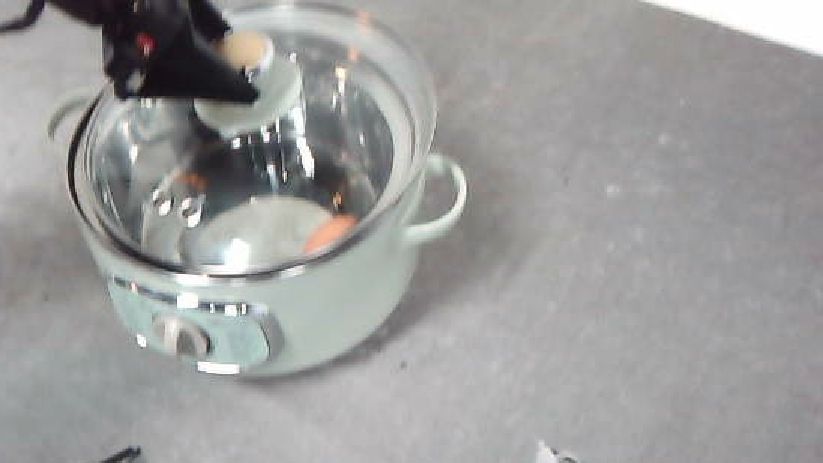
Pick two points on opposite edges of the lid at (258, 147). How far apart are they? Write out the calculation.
Real size ≈ 24.0 cm
Edges: (116, 239), (410, 50)
Size in pixels = sqrt((410 - 116)^2 + (239 - 50)^2) = 350 px
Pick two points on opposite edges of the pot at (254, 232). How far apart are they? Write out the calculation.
Real size ≈ 24.0 cm
Edges: (97, 264), (434, 120)
Size in pixels = sqrt((434 - 97)^2 + (264 - 120)^2) = 366 px
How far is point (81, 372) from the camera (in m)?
0.52
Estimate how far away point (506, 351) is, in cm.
52.2
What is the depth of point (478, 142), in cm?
63.7
